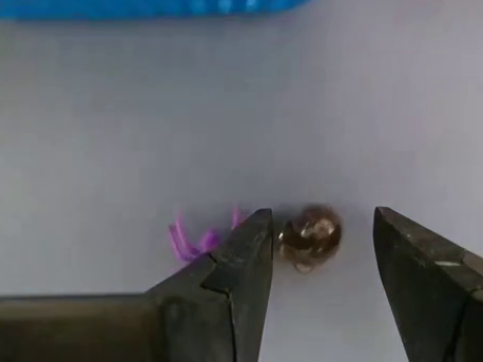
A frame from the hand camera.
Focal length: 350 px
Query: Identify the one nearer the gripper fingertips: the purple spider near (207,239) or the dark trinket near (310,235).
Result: the dark trinket
